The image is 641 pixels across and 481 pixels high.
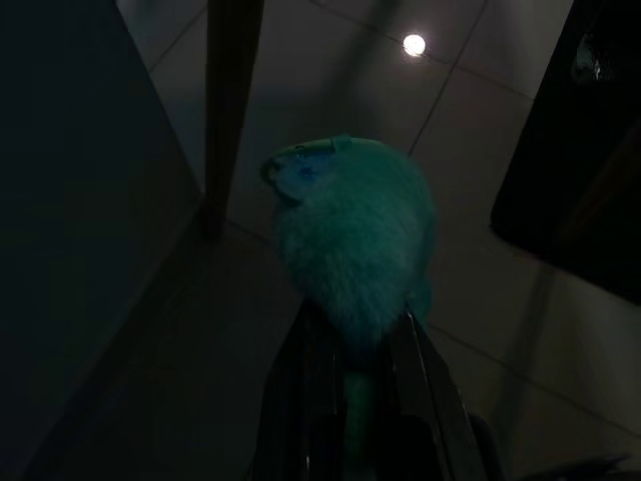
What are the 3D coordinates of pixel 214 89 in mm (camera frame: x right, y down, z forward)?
(-124, -178, 469)

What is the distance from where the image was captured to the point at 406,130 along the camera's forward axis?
2.728 feet

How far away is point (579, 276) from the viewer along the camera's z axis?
30.33 inches

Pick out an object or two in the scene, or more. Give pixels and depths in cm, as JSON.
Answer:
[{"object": "teal fluffy ball", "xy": [352, 234], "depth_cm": 8.0}]

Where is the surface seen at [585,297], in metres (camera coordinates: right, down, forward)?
(0.509, 0.107, 0.760)

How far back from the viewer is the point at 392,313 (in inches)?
3.10

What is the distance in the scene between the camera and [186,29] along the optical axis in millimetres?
881

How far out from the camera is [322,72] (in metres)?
0.857

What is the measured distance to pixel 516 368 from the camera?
70.4 cm

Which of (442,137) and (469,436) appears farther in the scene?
(442,137)

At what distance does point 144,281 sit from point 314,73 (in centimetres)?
54.4

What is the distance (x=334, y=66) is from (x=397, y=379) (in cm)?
88.9

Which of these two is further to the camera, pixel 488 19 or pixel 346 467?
pixel 488 19

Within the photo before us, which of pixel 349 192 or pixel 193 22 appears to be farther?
pixel 193 22

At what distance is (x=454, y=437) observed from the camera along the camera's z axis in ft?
0.215

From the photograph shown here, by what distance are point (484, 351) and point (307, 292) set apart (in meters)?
0.715

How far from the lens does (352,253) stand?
7.8 cm
